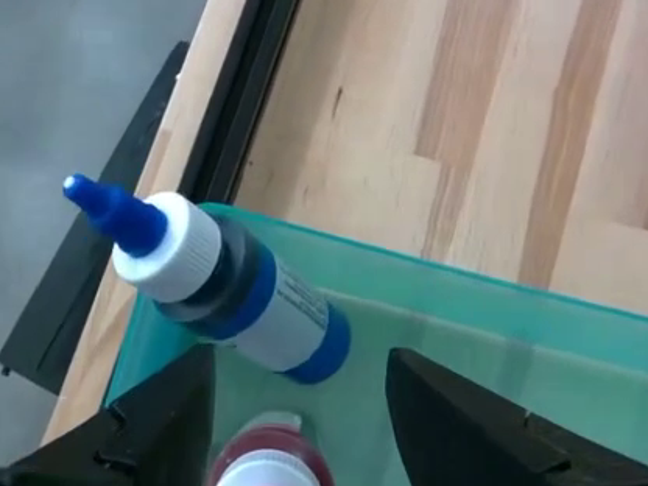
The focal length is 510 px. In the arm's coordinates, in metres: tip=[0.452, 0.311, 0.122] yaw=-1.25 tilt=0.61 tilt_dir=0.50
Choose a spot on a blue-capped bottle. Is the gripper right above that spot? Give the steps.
Blue-capped bottle: pixel (190, 257)
Going straight down, the gripper lands at: (320, 393)
Error right in the picture ≈ -0.029 m
Error up in the picture ≈ 0.029 m
Picture right, in the arm's axes = (cos(yaw), sin(yaw)) = (cos(-1.25), sin(-1.25)) = (0.315, -0.949)
Picture up, in the arm's axes = (-sin(yaw), cos(yaw)) = (0.949, 0.315)
Move = error right × picture right + error up × picture up = -0.029 × (0.315, -0.949) + 0.029 × (0.949, 0.315) = (0.018, 0.037) m
Target = tip + move = (0.452, 0.311) + (0.018, 0.037) = (0.470, 0.348) m
Distance to move = √(0.018² + 0.037²) = 0.041 m
Lined up (within 0.02 m)? 0.041 ≥ 0.02, so no
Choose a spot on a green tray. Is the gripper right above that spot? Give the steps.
Green tray: pixel (647, 382)
Going straight down, the gripper lands at: (320, 393)
Error right in the picture ≈ 0.132 m
Error up in the picture ≈ 0.004 m
Picture right, in the arm's axes = (cos(yaw), sin(yaw)) = (cos(-1.25), sin(-1.25)) = (0.315, -0.949)
Picture up, in the arm's axes = (-sin(yaw), cos(yaw)) = (0.949, 0.315)
Move = error right × picture right + error up × picture up = 0.132 × (0.315, -0.949) + 0.004 × (0.949, 0.315) = (0.045, -0.124) m
Target = tip + move = (0.452, 0.311) + (0.045, -0.124) = (0.497, 0.187) m
Distance to move = √(0.045² + (-0.124)²) = 0.132 m
Lined up (within 0.02 m)? 0.132 ≥ 0.02, so no
